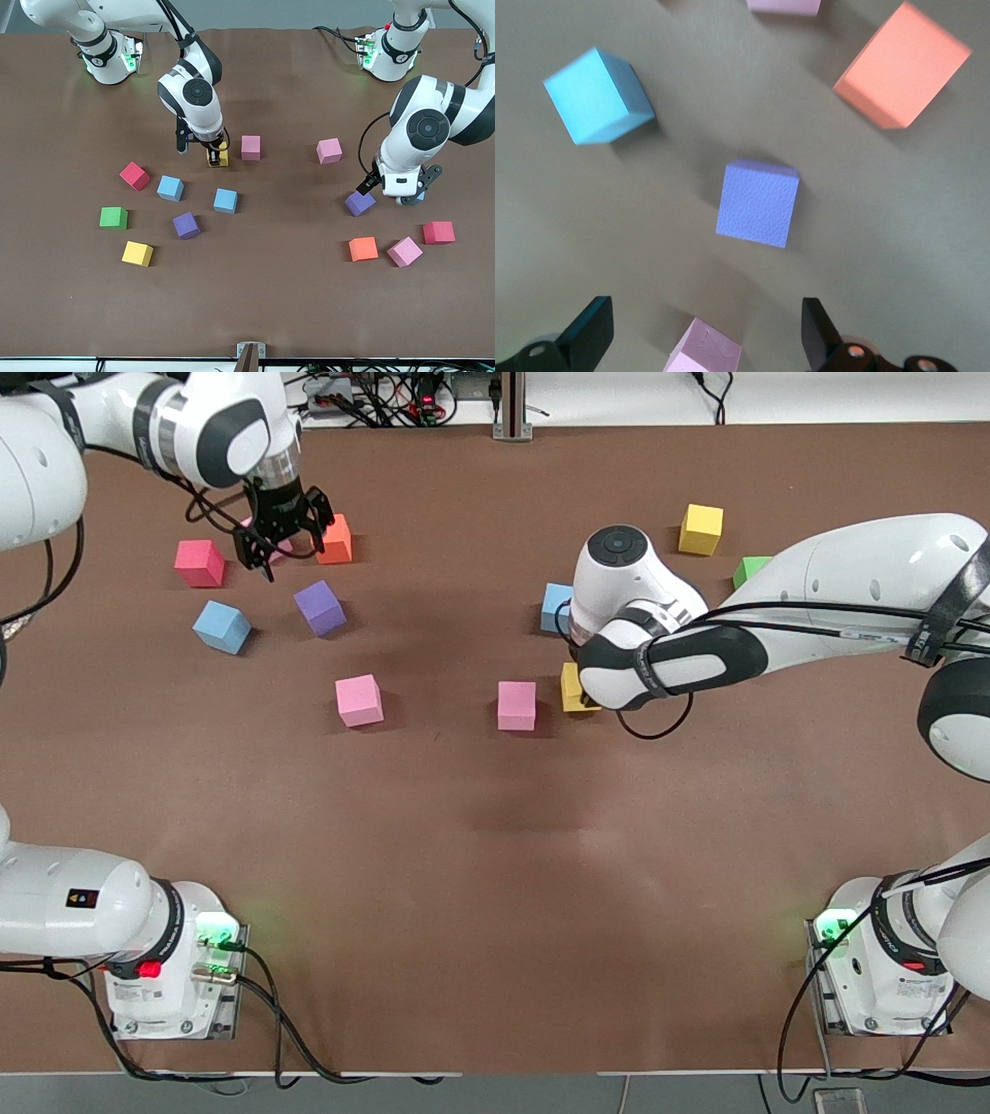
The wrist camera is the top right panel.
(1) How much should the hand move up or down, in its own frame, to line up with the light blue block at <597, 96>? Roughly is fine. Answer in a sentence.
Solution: The gripper-frame vertical offset from the gripper line to the light blue block at <597, 96> comes out to 5 inches up.
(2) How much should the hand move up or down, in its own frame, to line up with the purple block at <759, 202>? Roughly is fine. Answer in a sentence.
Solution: The gripper-frame vertical offset from the gripper line to the purple block at <759, 202> comes out to 2 inches up.
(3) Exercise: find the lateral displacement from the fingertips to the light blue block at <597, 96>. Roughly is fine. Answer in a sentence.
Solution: The lateral shift required before the jaws line up with the light blue block at <597, 96> is 4 inches left.
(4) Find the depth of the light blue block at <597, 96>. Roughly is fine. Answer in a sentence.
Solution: From where the picture was taken, the light blue block at <597, 96> is about 11 inches away.
